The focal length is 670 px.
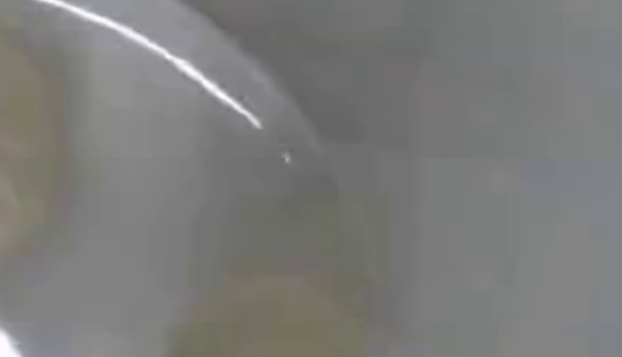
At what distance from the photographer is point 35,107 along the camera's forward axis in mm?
218

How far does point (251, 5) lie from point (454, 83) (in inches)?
3.53

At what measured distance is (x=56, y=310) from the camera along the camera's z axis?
22.2 centimetres

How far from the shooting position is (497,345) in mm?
288

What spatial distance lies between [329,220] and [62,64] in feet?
0.345

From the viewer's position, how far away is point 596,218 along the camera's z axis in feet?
1.010

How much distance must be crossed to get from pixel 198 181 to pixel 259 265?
1.46 inches

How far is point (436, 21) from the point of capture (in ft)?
0.941

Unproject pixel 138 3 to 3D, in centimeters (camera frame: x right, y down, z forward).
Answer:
(-5.6, -5.6, 21.6)

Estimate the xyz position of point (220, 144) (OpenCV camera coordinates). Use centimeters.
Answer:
(-3.1, -1.1, 23.1)

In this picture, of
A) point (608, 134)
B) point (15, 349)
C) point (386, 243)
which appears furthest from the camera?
point (608, 134)

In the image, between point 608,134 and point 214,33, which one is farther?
point 608,134

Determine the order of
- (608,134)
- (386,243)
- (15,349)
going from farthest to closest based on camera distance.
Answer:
(608,134) → (386,243) → (15,349)

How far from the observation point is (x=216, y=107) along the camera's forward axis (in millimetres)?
228

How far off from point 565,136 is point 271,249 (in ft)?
0.479

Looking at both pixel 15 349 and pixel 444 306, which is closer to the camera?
pixel 15 349

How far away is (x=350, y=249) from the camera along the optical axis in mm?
245

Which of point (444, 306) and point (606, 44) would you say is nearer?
point (444, 306)

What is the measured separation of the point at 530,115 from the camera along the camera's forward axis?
299 millimetres

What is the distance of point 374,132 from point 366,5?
0.164 ft

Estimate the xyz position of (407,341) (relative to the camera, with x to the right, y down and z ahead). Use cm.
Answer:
(3.9, 6.7, 27.4)

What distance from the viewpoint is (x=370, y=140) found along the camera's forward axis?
27.4cm

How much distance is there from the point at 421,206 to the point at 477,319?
0.177 ft
